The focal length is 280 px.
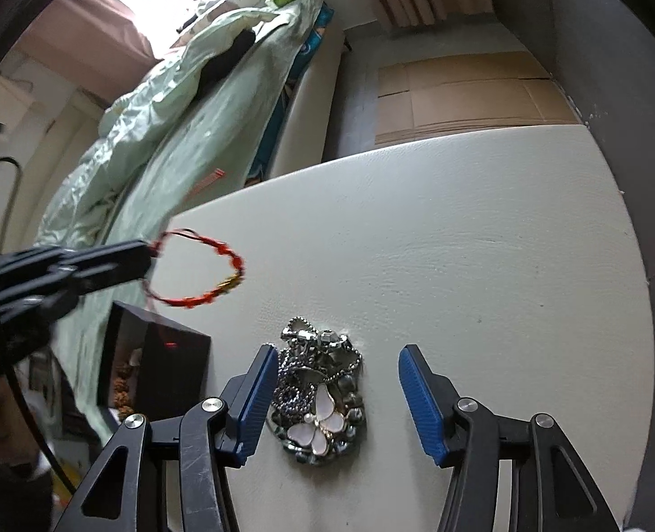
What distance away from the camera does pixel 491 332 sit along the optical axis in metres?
0.112

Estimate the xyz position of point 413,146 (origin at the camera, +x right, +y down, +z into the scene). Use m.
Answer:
(0.059, -0.084, 0.174)

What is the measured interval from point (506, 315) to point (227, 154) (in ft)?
1.485

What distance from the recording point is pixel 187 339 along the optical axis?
185 mm

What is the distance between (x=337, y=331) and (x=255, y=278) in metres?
0.081

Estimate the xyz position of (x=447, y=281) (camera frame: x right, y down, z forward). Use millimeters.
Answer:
(61, 8, 133)

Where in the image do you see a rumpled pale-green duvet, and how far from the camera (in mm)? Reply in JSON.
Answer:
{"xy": [151, 120], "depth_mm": 512}

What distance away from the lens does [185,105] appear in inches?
20.28

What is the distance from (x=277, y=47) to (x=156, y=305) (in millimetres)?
698

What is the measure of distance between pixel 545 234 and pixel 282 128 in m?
0.612

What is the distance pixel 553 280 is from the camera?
0.102 meters

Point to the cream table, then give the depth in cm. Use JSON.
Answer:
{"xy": [466, 250], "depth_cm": 13.3}

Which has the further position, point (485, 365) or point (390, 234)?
point (390, 234)

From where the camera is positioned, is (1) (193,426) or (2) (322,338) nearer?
(1) (193,426)

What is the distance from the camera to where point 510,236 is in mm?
122

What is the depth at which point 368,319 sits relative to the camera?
14.8cm

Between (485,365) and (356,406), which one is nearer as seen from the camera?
(485,365)

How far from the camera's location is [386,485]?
10.7cm

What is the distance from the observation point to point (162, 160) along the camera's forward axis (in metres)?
0.468

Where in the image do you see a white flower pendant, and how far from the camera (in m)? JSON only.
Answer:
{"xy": [318, 394], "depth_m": 0.143}

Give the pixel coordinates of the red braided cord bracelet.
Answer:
(196, 268)
